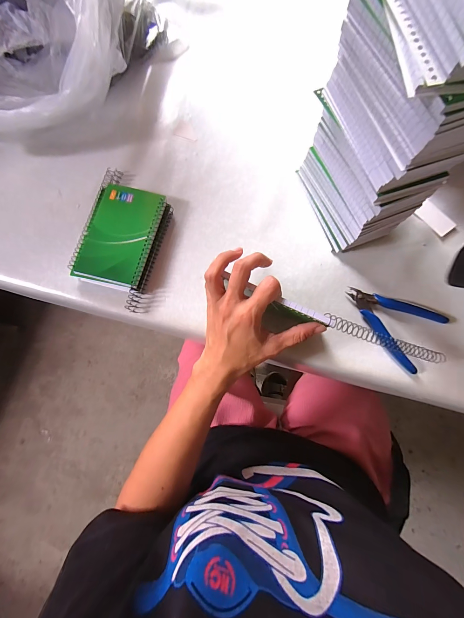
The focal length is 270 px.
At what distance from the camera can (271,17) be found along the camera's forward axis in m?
0.47

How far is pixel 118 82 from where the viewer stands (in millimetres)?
426

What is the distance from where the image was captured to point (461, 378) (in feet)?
1.10

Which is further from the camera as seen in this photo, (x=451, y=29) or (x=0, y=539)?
(x=0, y=539)

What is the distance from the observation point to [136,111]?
423 mm

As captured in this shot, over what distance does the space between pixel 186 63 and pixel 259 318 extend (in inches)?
16.93

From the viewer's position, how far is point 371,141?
248 millimetres

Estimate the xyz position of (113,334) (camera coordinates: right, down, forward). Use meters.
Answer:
(-0.478, 0.104, 1.102)

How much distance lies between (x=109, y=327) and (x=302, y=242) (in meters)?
0.96

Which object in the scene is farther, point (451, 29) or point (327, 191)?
point (327, 191)

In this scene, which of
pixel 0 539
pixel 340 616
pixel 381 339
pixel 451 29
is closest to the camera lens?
pixel 451 29

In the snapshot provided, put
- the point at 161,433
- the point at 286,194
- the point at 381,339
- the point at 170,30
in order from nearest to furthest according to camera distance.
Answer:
1. the point at 161,433
2. the point at 381,339
3. the point at 286,194
4. the point at 170,30

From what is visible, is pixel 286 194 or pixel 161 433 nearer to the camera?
pixel 161 433

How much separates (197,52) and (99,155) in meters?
0.23

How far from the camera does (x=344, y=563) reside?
0.20 meters

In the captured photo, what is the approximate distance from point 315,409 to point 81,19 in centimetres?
60.1

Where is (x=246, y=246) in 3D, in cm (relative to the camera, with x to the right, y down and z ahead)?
(2.0, -8.5, 37.1)

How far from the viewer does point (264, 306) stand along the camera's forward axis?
0.26 m

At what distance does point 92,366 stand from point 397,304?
1.10 m

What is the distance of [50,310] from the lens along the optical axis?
1129 mm

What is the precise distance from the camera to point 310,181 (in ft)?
1.21

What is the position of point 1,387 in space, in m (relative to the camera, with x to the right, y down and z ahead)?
(-0.901, 0.308, 1.066)

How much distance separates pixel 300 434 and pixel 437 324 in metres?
0.26
